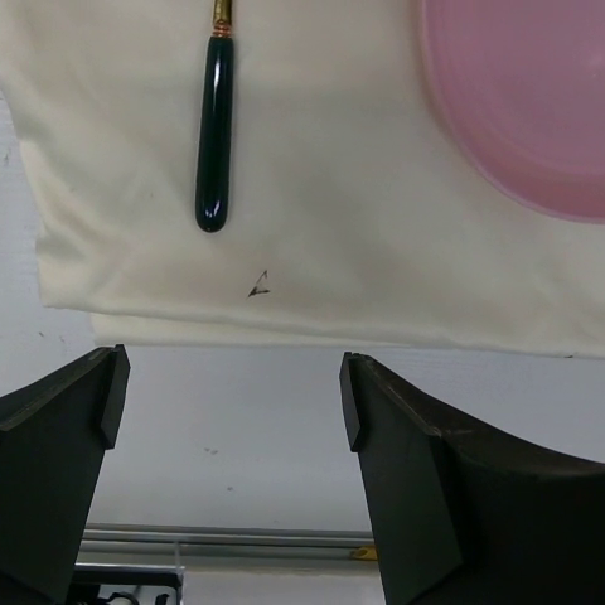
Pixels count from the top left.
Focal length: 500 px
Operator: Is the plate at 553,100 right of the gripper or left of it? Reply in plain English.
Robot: Right, I think.
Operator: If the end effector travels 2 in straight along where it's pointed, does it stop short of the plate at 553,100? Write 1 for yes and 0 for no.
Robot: 1
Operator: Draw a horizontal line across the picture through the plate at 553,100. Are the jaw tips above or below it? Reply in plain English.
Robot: The jaw tips appear below the plate at 553,100 in the picture.
